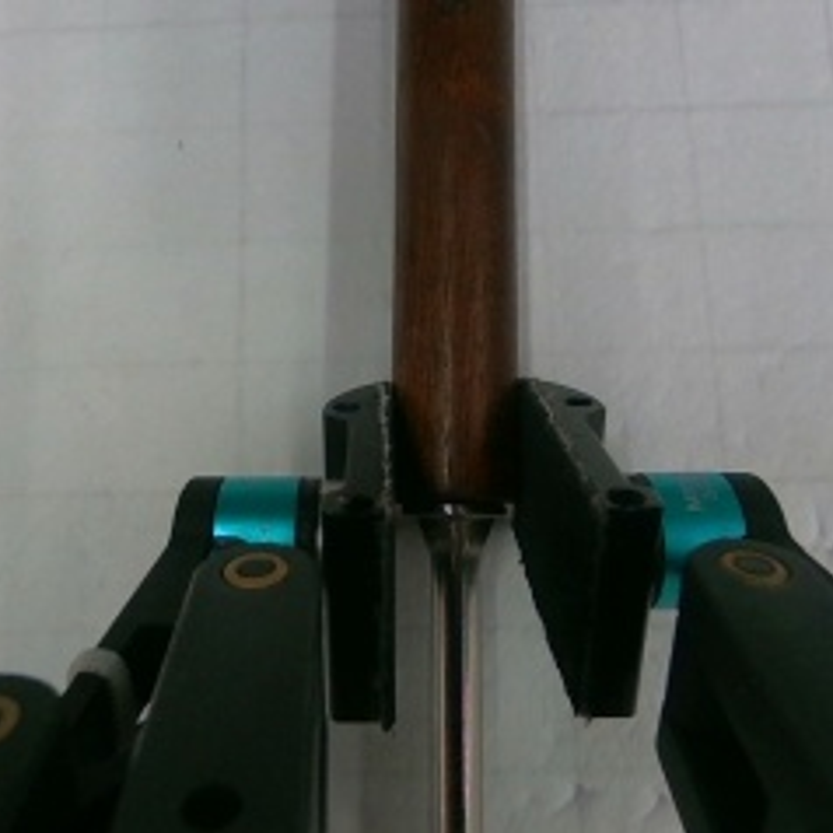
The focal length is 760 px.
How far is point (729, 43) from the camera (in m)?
0.120
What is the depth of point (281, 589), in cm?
5.8
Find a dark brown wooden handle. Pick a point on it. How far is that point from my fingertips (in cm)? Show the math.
Where the fingertips would meet: pixel (438, 463), depth ~ 11.2 cm
Dark brown wooden handle: pixel (456, 215), depth ~ 9.4 cm
Forward = object depth - fingertip depth = 9.4 - 11.2 = -1.8 cm
Right of the fingertips ~ 0.1 cm
Down from the fingertips ~ -3.2 cm
Distance = sqrt(forward**2 + right**2 + down**2) = sqrt((-1.8)**2 + 0.1**2 + (-3.2)**2) = 3.7 cm
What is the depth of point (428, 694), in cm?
10.6
